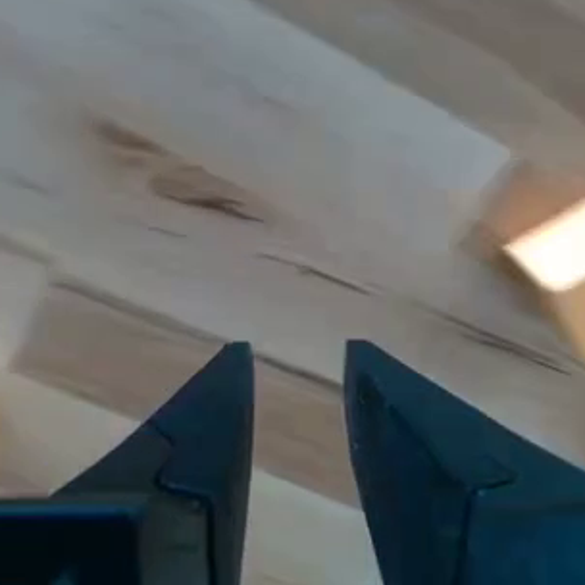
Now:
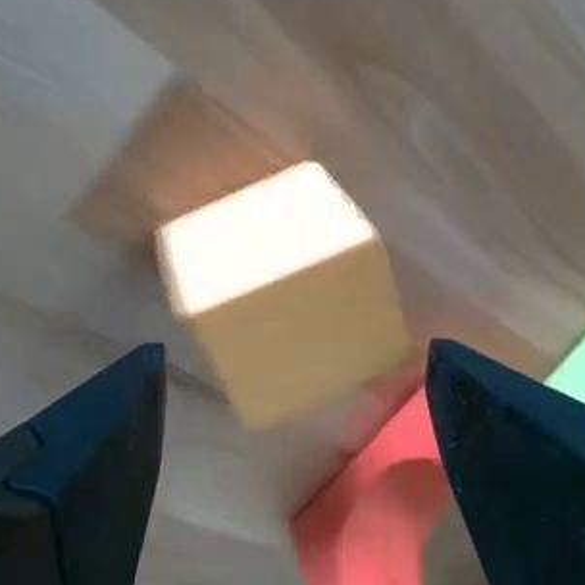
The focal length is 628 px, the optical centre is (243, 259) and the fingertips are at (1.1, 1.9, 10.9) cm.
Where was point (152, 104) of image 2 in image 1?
[501, 177]
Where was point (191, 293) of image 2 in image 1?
[547, 278]
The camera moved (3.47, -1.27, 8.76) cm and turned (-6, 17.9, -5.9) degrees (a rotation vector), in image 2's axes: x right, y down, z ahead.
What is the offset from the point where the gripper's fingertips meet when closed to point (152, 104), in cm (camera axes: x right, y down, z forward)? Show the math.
Match in image 1: (501, 177)
Lens distortion: small
Without the rotation = (501, 177) rotated by (6, -17.9, 5.9) degrees = (304, 133)
Disparity in x = 304 - 152 = 152 px
Pixels from centre = 304 - 243 = 61 px
Depth = (focal length * move right - pixels from centre * move ahead) / disparity = (628 * 3.47 - 61 * 8.76) / 152 = (2179.16 - 534.36) / 152 = 1644.8 / 152 = 10.8 cm
Right of the camera = (x - centre x) * depth / focal length = (152 - 243) * 10.8 / 628 = -1.6 cm
Down from the camera = (y - centre y) * depth / focal length = (104 - 259) * 10.8 / 628 = -2.7 cm
From the fingertips = (right, down, depth) - fingertips = (-1.6, -2.7, 10.8) - (1.1, 1.9, 10.9) = (-2.7, -4.6, -0.1) cm
Between the fingers? no
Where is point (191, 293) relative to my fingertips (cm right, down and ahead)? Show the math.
Match in image 1: (547, 278)
Lens distortion: small
Without the rotation = (547, 278) rotated by (6, -17.9, 5.9) degrees = (331, 232)
Disparity in x = 331 - 191 = 140 px
Pixels from centre = 331 - 243 = 88 px
Depth = (focal length * move right - pixels from centre * move ahead) / disparity = (628 * 3.47 - 88 * 8.76) / 140 = (2179.16 - 770.88) / 140 = 1408.28 / 140 = 10.1 cm
Right of the camera = (x - centre x) * depth / focal length = (191 - 243) * 10.1 / 628 = -0.8 cm
Down from the camera = (y - centre y) * depth / focal length = (293 - 259) * 10.1 / 628 = 0.5 cm
From the fingertips = (right, down, depth) - fingertips = (-0.8, 0.5, 10.1) - (1.1, 1.9, 10.9) = (-1.9, -1.4, -0.8) cm
Between the fingers? maybe
